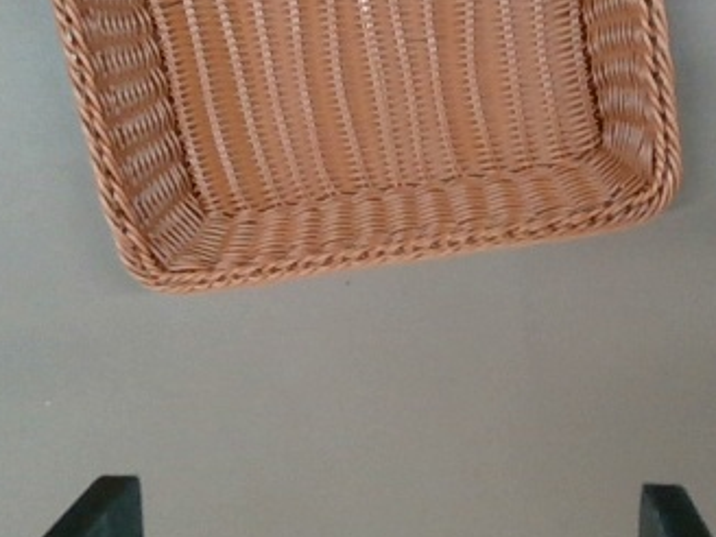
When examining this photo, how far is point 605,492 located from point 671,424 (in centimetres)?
6.8

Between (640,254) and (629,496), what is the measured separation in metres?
0.178

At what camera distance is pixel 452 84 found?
53.5 centimetres

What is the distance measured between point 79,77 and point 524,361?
33.8 cm

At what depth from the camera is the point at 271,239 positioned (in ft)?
1.800

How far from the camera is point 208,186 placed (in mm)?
575

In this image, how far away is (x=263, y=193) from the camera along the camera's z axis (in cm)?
57.2

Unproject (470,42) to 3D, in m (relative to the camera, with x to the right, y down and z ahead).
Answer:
(0.072, -0.144, 0.526)

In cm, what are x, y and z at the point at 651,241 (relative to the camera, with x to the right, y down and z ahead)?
(19.6, -1.8, 54.8)

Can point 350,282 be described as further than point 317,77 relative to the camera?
Yes

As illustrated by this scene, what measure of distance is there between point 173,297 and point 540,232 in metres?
0.261

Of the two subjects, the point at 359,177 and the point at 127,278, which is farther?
the point at 127,278

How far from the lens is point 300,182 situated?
0.566m

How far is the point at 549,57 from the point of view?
52.1cm

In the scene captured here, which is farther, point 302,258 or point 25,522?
point 25,522

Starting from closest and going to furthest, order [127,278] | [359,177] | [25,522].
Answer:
[359,177] < [127,278] < [25,522]

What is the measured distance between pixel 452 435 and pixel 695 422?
170 mm

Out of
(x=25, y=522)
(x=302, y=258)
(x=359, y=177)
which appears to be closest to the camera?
(x=302, y=258)

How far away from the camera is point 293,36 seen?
0.541 metres

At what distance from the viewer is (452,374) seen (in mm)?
592

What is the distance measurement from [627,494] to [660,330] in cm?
12.4

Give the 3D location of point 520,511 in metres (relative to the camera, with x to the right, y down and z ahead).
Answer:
(0.118, 0.175, 0.613)

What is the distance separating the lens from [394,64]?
53.7cm
